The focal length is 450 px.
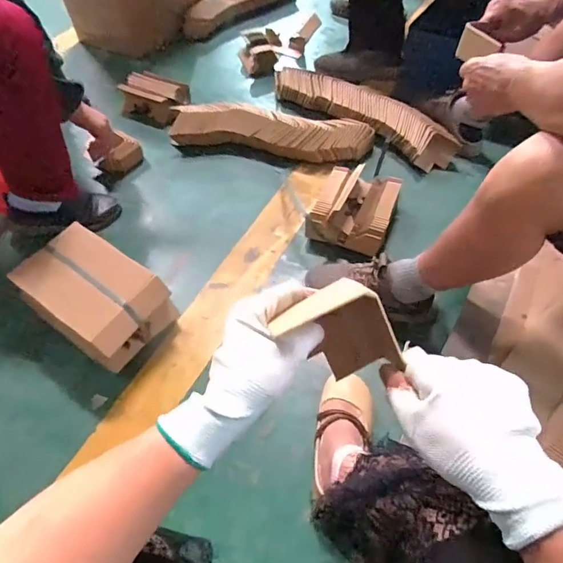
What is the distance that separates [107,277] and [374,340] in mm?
568

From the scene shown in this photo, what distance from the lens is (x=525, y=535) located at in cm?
26.4

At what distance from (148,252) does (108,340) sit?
0.353 meters

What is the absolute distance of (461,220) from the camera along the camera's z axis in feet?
1.977

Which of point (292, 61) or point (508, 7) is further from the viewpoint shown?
point (292, 61)

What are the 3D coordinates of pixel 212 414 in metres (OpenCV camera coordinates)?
(-0.048, 0.094, 0.314)

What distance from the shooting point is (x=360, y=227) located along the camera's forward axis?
37.76 inches

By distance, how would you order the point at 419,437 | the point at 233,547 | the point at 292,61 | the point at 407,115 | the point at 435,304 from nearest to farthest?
1. the point at 419,437
2. the point at 233,547
3. the point at 435,304
4. the point at 407,115
5. the point at 292,61

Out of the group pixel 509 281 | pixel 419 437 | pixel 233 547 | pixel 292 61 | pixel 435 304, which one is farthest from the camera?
pixel 292 61

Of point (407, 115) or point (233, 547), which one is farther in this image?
point (407, 115)

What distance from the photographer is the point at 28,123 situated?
35.29 inches

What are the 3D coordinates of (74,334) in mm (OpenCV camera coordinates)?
(-343, 88, 742)

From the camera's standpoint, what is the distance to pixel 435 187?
1.185m

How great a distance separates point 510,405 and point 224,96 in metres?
1.363

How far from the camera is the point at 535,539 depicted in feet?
0.858

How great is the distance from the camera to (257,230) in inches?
41.31

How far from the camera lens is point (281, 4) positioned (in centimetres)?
174.2

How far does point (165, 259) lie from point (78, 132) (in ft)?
1.258

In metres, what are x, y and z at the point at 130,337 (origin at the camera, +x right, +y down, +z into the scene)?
(-0.271, 0.101, 0.803)

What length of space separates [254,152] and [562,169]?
0.853 m

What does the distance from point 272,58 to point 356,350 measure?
132.6 cm

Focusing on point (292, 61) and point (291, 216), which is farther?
point (292, 61)

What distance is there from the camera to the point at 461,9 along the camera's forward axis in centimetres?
119.6
